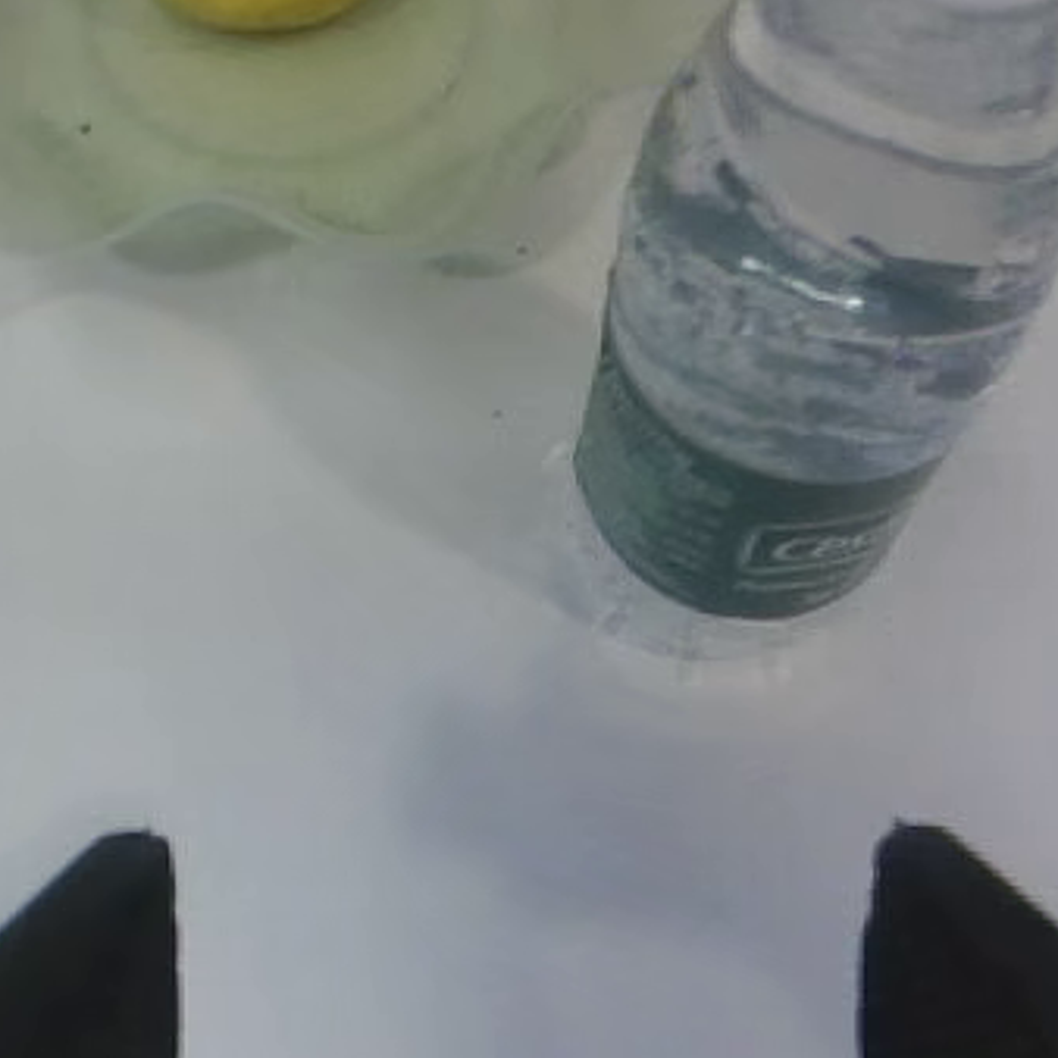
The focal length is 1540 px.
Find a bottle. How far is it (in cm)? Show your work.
Location: (849, 208)
Edge pixels: (634, 182), (1053, 275)
Size in pixels = √((1053 - 634)² + (275 - 182)²) = 429 px
Physical size ≈ 5.6 cm
Distance from the camera = focal length · physical size / size in pixels = 1540 · 5.6 / 429 = 20.1 cm
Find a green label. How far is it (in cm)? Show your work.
Location: (737, 539)
Edge pixels: (580, 441), (879, 562)
Size in pixels = √((879 - 580)² + (562 - 441)²) = 323 px
Physical size ≈ 5.5 cm
Distance from the camera = focal length · physical size / size in pixels = 1540 · 5.5 / 323 = 26.2 cm
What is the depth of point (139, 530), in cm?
30.8
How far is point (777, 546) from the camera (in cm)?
24.7
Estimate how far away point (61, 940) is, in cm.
9.8
